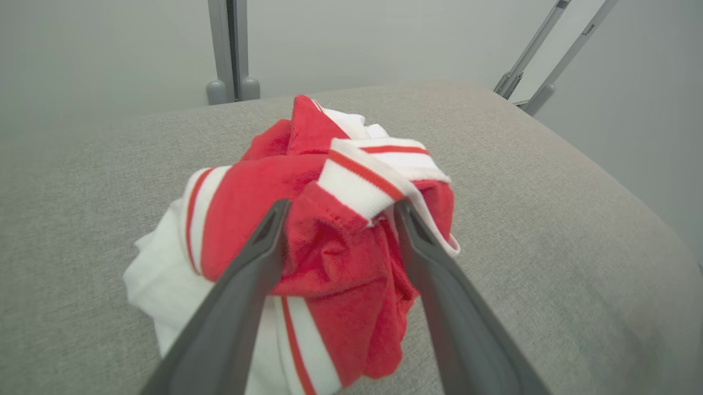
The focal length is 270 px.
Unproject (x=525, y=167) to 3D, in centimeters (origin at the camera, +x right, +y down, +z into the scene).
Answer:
(23.4, -3.3, 35.5)

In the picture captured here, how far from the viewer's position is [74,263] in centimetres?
15.5

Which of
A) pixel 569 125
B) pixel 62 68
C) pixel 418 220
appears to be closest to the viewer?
pixel 418 220

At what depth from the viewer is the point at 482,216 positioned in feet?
0.869

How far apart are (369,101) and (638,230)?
0.390 metres

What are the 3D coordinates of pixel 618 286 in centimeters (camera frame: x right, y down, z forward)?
(27.0, 9.5, 25.8)

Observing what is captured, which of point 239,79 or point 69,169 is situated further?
point 239,79

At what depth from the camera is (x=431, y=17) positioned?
0.648 meters

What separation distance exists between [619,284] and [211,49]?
0.673 metres

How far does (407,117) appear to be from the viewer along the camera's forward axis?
0.367 m

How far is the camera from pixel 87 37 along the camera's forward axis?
0.379 m

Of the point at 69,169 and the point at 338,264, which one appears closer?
the point at 338,264

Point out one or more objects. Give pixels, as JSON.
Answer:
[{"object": "striped band", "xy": [373, 175]}]

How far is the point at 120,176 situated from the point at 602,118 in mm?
1107

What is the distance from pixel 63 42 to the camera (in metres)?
0.369

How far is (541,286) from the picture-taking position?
23.0cm

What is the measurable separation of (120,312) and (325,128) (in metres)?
0.154

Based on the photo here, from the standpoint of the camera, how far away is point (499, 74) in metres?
0.962
